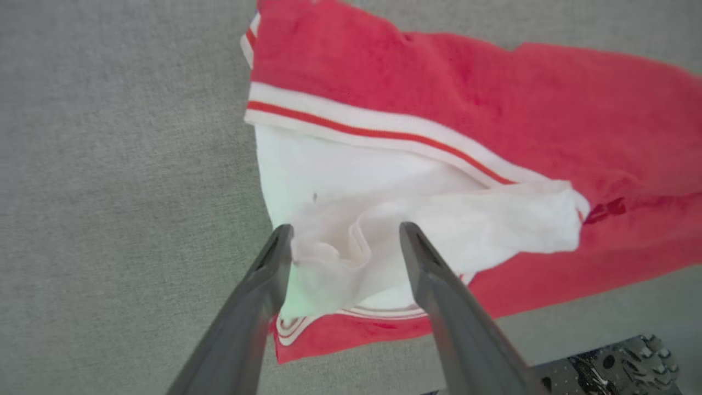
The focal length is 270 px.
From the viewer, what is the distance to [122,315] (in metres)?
0.137

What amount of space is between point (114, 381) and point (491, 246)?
215mm

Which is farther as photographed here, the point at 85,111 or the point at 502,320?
the point at 502,320

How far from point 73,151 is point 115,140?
23mm

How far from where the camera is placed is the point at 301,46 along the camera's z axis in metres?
0.111

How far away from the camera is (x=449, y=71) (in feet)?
0.403

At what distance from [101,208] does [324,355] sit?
144mm

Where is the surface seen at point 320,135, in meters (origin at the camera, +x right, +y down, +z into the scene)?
(-0.012, -0.022, 0.112)

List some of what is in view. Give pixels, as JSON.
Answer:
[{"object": "bunched white sleeve", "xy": [417, 220]}]

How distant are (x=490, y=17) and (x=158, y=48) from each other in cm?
17.2

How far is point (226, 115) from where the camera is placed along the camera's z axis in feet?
0.437

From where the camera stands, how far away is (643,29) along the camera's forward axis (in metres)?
0.147

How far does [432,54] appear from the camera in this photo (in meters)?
0.119

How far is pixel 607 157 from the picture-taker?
0.447 ft

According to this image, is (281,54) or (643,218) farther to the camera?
(643,218)

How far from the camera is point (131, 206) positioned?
13.2cm

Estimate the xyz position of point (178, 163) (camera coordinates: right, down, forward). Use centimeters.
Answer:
(-8.5, -1.2, 13.2)
